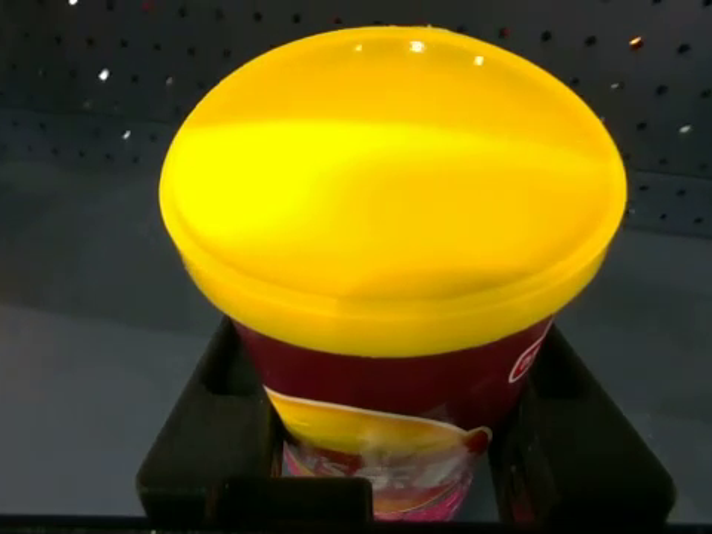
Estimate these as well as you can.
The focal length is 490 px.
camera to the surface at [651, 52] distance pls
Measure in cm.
28.4
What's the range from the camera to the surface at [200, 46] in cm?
32.3
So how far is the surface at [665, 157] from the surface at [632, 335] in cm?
12.2
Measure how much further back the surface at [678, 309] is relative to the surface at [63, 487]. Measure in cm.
9.7
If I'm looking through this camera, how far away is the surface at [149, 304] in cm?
30.6
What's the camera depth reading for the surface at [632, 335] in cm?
30.7
